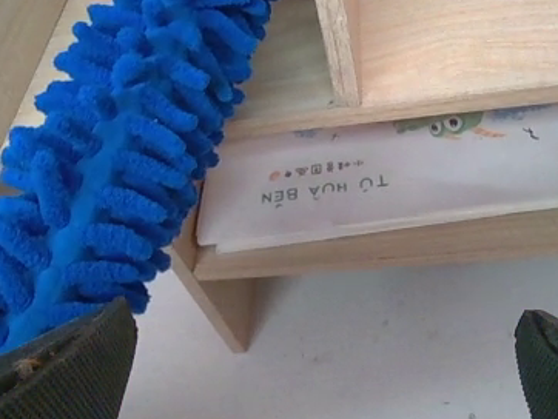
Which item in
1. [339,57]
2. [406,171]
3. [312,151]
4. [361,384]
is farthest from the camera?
[361,384]

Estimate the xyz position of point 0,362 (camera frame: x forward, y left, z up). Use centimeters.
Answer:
(10.6, 4.7, -2.6)

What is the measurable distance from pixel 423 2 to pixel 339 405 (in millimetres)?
289

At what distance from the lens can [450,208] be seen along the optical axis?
14.42 inches

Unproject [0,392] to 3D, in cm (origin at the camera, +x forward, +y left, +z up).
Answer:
(9.4, 4.2, -2.8)

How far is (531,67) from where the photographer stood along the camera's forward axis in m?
0.267

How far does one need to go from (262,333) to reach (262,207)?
143 millimetres

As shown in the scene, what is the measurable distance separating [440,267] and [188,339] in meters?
0.220

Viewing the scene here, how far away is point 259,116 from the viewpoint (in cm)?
29.2

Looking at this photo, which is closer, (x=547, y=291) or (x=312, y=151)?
(x=312, y=151)

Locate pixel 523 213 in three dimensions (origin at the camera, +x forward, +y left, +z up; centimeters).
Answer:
(36.2, -14.9, -0.2)

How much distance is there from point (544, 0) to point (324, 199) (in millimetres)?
173

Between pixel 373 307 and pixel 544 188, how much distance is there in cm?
18.6

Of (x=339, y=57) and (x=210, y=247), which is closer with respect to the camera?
(x=339, y=57)

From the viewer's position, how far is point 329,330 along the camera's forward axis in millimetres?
490

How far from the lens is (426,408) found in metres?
0.430

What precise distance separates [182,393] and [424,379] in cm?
19.2

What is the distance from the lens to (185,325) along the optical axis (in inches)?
20.76

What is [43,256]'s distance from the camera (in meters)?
0.202

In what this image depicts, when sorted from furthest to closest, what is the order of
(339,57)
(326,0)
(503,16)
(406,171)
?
(406,171) > (503,16) > (339,57) > (326,0)

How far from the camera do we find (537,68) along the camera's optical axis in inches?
10.43

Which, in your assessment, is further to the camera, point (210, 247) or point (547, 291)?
point (547, 291)

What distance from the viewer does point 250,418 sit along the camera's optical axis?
1.511ft
